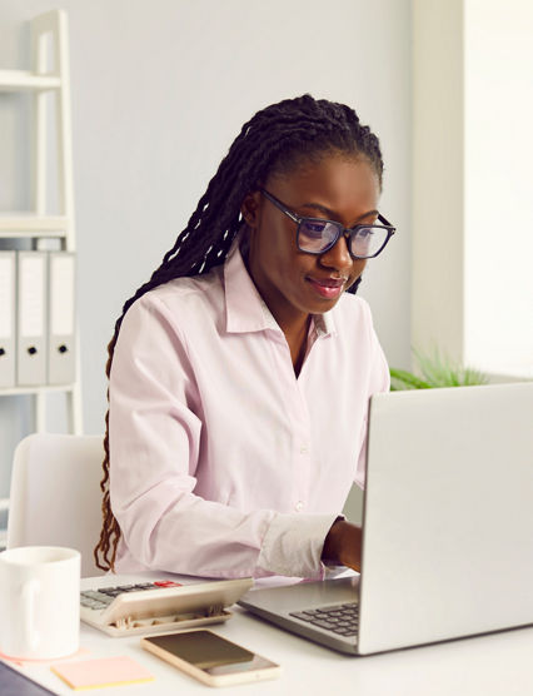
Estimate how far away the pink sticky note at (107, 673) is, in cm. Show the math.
Edges: (56, 676), (147, 670)
True span ≈ 7.1 cm
Span in pixels = √((147 − 56)² + (676 − 670)²) = 91 px
Focal length ≈ 2010 px
Distance = focal length × true span ÷ span in pixels = 2010 × 7.1 ÷ 91 = 156.8 cm
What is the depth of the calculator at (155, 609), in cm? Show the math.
Edges: (80, 584), (250, 589)
True span ≈ 14.3 cm
Span in pixels = √((250 − 80)² + (589 − 584)²) = 170 px
Distance = focal length × true span ÷ span in pixels = 2010 × 14.3 ÷ 170 = 169.1 cm
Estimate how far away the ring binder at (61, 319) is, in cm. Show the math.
Edges: (61, 252), (61, 385)
True span ≈ 23.3 cm
Span in pixels = 385 − 252 = 133 px
Distance = focal length × true span ÷ span in pixels = 2010 × 23.3 ÷ 133 = 352.1 cm
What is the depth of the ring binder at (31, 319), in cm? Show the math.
Edges: (32, 251), (31, 386)
True span ≈ 23.3 cm
Span in pixels = √((32 − 31)² + (386 − 251)²) = 135 px
Distance = focal length × true span ÷ span in pixels = 2010 × 23.3 ÷ 135 = 346.9 cm
